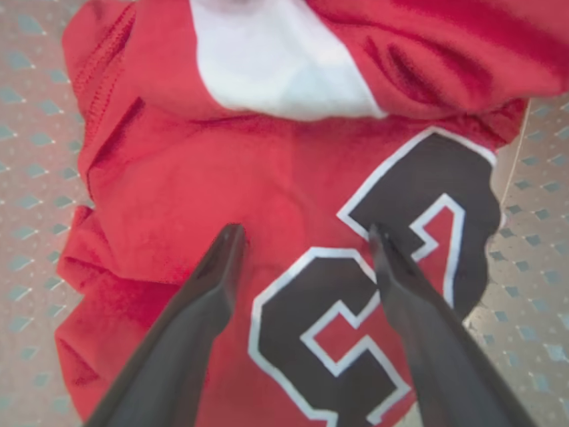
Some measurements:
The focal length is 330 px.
Q: Let me know the depth of the spot at (529, 213). In cm, please. No need to be exact. Tell me briefly.
A: The camera is 13 centimeters from the spot at (529, 213).
Q: Where along the depth axis is the spot at (102, 84), counting from the camera, in cm? No need to be exact. Tell me briefly.
A: Close to 14 centimeters.
Q: How far back from the lens is the spot at (29, 347), in cm? No need to be exact. Tell me briefly.
A: Close to 14 centimeters.
Q: What distance separates the spot at (48, 153) from the camera, in cm? No need to be exact. Tell me briefly.
A: The depth is 15 centimeters.
